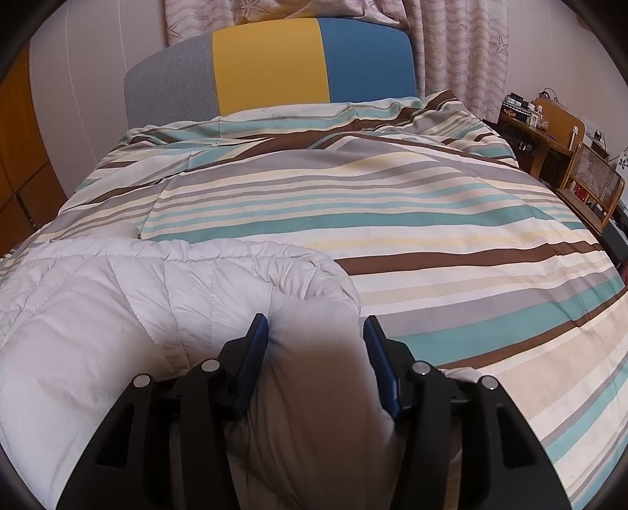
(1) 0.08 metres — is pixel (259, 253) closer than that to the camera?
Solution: No.
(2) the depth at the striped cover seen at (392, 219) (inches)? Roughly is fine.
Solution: 8 inches.
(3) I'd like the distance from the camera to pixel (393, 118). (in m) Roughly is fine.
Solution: 0.68 metres.
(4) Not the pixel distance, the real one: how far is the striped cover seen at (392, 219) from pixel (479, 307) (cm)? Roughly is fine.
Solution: 11 centimetres.
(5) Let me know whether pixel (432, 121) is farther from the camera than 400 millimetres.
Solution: Yes.
